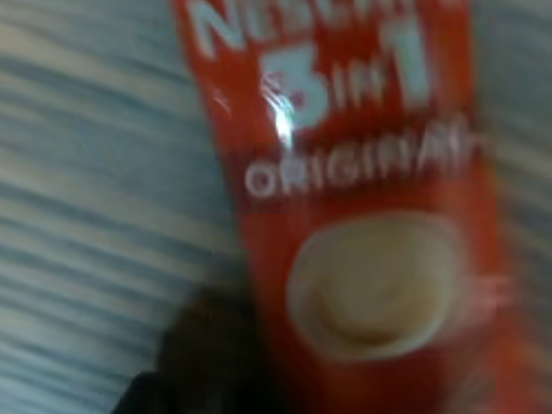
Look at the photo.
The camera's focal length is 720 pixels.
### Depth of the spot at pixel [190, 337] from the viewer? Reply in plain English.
The spot at pixel [190, 337] appears at a camera distance of 4 in.

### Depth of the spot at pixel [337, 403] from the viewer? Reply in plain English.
The spot at pixel [337, 403] appears at a camera distance of 4 in.

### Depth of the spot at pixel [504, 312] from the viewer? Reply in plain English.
The spot at pixel [504, 312] appears at a camera distance of 4 in.

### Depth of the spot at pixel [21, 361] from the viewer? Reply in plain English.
The spot at pixel [21, 361] appears at a camera distance of 4 in.

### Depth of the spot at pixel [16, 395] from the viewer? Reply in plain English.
The spot at pixel [16, 395] appears at a camera distance of 4 in.

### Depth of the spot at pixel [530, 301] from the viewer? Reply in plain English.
The spot at pixel [530, 301] appears at a camera distance of 4 in.

